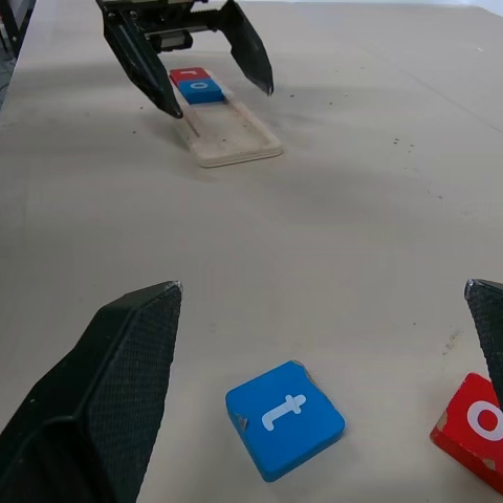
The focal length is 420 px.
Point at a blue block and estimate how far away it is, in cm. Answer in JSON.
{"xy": [284, 419], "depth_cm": 14.2}
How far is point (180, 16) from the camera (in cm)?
30.1
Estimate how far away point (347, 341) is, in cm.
17.2
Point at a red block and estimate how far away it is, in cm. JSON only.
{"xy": [473, 432], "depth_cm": 14.0}
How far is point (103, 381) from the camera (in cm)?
6.1
